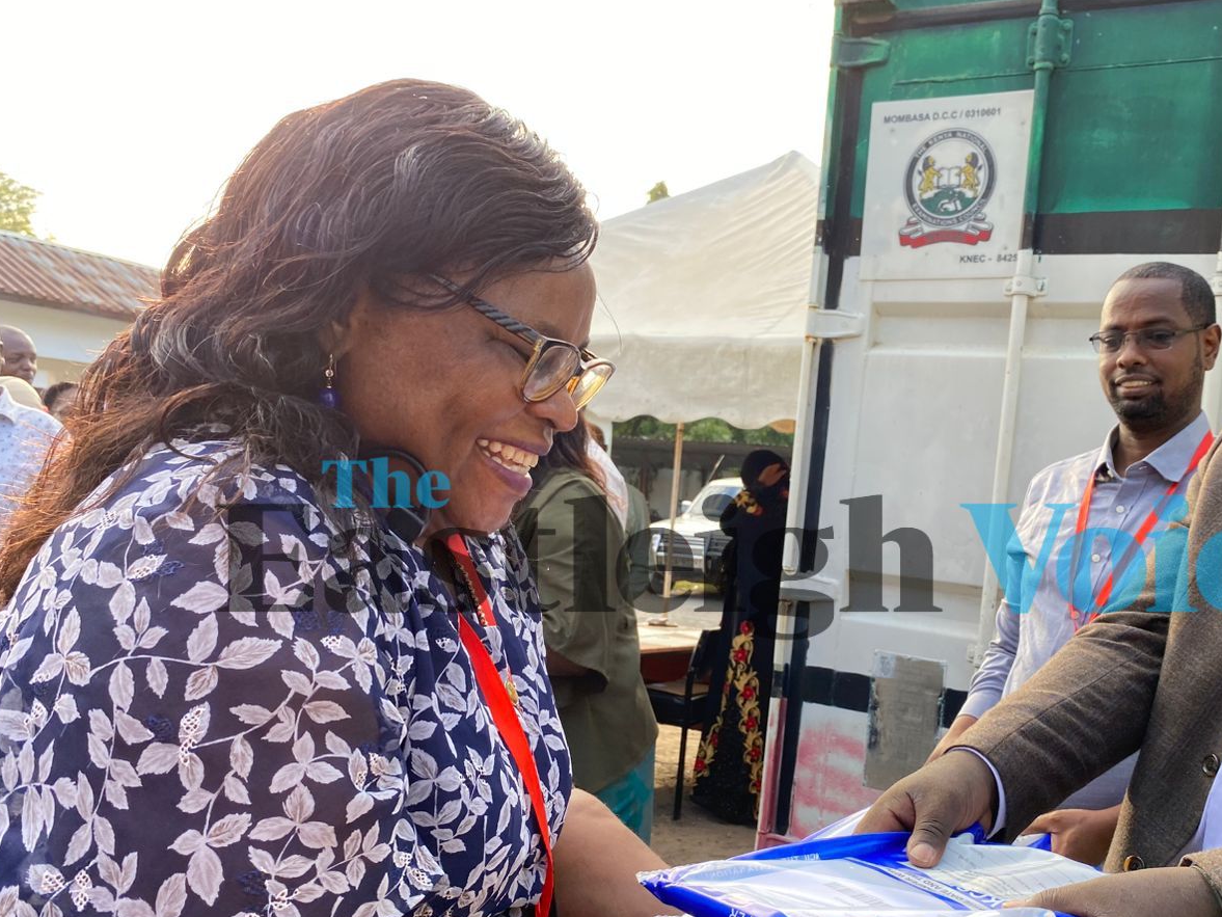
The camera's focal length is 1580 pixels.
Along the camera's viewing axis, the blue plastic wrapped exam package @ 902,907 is 104 centimeters out.
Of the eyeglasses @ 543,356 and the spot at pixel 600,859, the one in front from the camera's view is the eyeglasses @ 543,356.
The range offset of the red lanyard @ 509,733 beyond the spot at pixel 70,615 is 22 centimeters.
